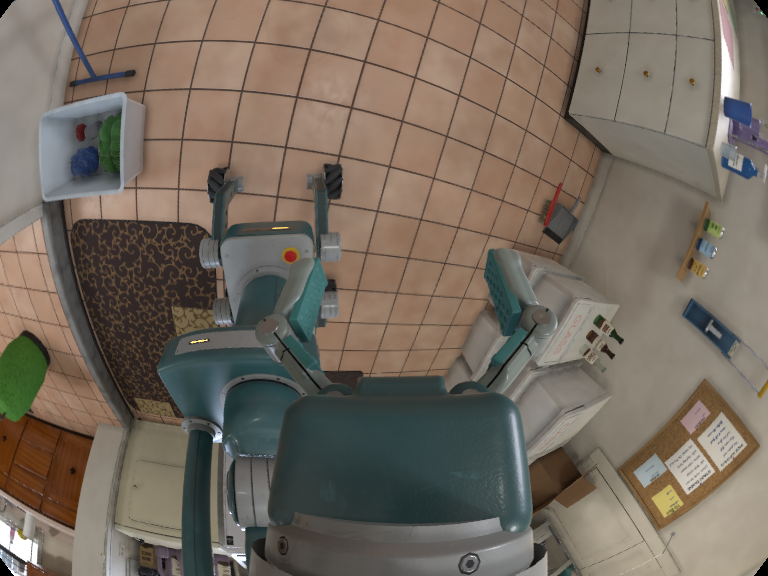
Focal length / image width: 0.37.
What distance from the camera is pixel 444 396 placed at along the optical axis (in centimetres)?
6.0

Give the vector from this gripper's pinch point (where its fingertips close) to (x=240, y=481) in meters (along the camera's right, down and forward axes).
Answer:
(-0.190, 0.254, 0.147)

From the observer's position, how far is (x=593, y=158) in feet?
4.453

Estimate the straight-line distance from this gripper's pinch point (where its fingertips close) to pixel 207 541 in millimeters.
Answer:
517

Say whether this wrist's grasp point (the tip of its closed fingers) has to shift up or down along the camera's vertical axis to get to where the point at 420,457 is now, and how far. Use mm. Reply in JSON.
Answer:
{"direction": "down", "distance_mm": 43}

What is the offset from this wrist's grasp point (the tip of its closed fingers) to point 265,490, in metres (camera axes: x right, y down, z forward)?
(-0.158, 0.265, 0.151)

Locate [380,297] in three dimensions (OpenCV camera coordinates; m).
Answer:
(-0.018, 0.049, 1.451)

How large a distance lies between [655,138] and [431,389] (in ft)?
4.869

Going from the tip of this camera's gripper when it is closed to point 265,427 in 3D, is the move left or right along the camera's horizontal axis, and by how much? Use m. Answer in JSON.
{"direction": "left", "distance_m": 0.181}

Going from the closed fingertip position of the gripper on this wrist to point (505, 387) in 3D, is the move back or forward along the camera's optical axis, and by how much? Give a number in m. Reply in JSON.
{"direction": "back", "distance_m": 0.046}

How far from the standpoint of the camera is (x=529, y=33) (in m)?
0.861

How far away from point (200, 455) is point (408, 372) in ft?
5.197

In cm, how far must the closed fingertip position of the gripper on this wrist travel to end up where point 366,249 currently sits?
117.9

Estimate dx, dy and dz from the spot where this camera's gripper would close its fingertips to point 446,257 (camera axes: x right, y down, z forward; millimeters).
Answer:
(316, -148, 1317)

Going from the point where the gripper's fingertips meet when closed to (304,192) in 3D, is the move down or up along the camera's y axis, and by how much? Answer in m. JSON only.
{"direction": "up", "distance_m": 0.375}

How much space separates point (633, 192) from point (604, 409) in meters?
1.352

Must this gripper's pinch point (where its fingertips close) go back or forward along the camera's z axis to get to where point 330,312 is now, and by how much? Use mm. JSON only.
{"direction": "forward", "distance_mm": 798}

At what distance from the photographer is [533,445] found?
1.121m

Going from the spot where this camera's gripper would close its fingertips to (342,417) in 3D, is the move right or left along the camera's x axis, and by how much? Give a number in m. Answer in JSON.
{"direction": "left", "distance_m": 0.017}

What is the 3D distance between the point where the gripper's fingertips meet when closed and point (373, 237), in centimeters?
116.4
